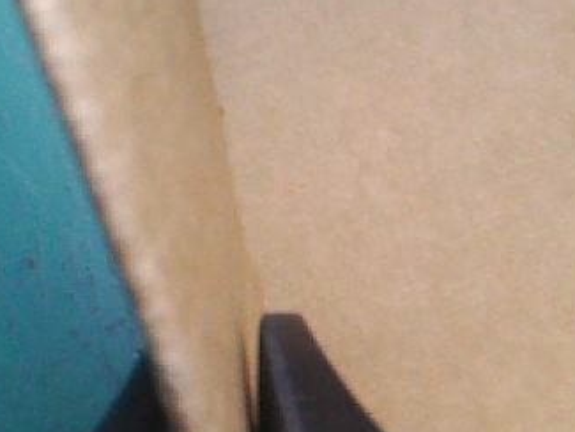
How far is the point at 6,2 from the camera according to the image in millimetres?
292

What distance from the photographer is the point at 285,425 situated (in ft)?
0.293

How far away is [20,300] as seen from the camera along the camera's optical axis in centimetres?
27.6

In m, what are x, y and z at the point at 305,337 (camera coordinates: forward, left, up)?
(0.110, -0.002, -0.015)

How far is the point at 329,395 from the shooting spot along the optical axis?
0.095 metres

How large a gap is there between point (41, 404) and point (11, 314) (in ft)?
0.097

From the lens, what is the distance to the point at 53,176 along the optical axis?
28.2cm

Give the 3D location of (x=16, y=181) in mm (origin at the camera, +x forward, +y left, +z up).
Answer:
(282, 89, 11)

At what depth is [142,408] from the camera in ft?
0.304

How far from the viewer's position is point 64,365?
27.3 cm

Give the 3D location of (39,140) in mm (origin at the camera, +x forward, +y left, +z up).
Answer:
(284, 82, 25)

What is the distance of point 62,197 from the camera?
0.921ft

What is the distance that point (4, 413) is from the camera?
0.890 ft
